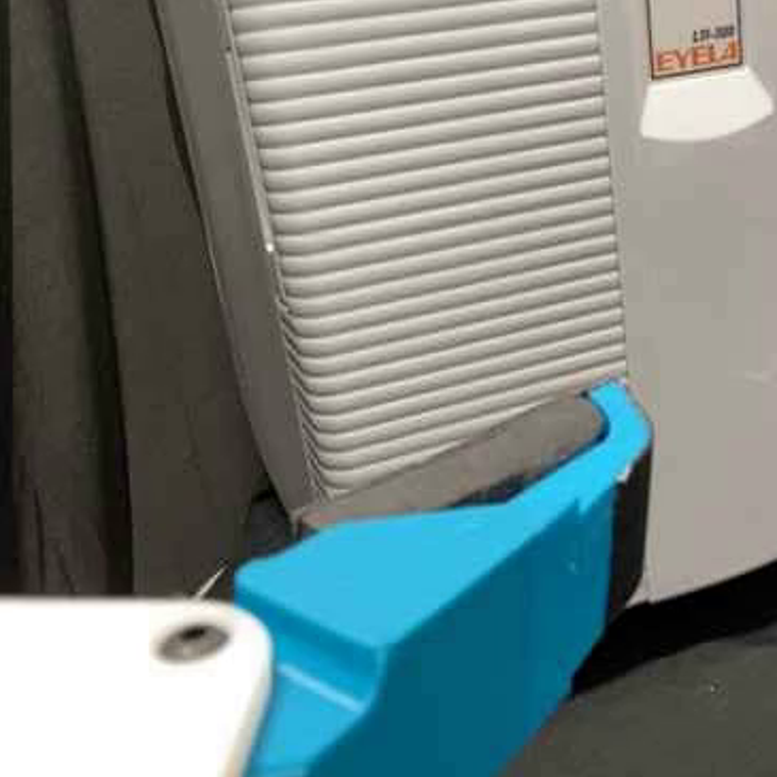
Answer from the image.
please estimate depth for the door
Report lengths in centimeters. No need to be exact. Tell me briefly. 31cm or so.
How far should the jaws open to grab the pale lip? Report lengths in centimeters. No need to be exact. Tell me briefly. About 2cm.
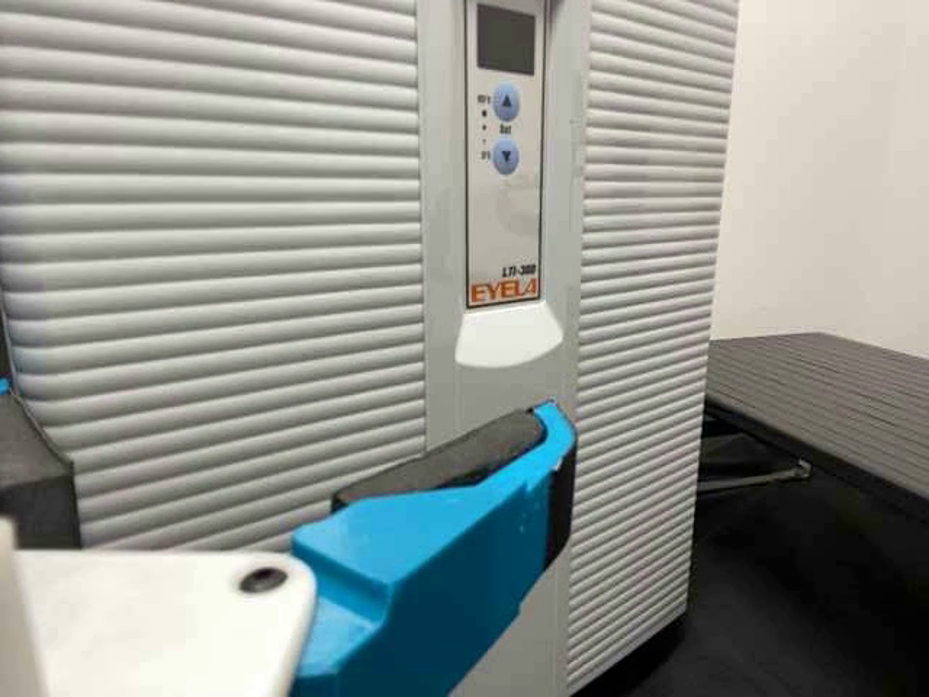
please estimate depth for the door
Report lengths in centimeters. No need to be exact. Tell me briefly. 18cm or so.
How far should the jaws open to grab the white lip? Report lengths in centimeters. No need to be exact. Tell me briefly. About 2cm.
